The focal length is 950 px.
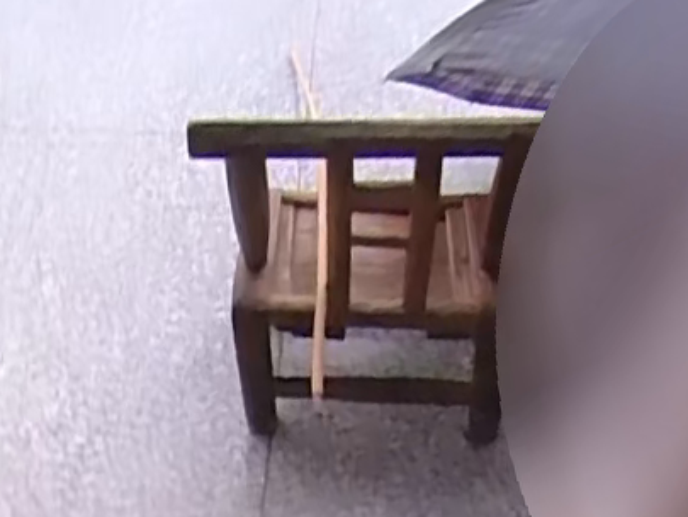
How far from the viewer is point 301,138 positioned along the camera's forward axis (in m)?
0.780

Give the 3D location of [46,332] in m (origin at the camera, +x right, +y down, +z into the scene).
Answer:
(-0.398, 0.099, 1.274)

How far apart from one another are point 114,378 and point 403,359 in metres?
0.369

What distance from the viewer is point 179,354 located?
4.040 feet

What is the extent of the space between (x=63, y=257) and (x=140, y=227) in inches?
4.96

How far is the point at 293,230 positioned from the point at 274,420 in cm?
23.2

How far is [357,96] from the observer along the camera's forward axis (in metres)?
1.662

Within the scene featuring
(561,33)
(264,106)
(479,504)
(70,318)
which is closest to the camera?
(561,33)

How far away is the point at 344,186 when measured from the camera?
0.853 metres

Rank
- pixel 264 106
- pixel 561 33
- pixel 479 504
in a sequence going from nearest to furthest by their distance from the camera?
1. pixel 561 33
2. pixel 479 504
3. pixel 264 106

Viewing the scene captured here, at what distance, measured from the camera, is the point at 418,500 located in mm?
1081

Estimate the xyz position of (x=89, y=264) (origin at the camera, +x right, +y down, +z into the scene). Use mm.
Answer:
(-361, 8, 1347)

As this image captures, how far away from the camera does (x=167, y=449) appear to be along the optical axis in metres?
1.133

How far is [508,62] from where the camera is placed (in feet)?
3.052

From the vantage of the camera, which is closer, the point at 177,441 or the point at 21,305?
the point at 177,441

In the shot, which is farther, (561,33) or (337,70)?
(337,70)

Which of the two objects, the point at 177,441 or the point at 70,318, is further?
the point at 70,318

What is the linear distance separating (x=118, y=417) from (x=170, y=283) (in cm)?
23.2

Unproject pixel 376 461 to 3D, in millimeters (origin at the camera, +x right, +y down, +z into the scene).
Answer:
(38, 241, 1123)

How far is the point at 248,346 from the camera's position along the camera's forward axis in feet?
3.479

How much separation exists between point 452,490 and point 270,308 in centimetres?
30.2

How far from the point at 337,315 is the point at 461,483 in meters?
0.268

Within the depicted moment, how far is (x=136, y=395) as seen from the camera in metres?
1.177
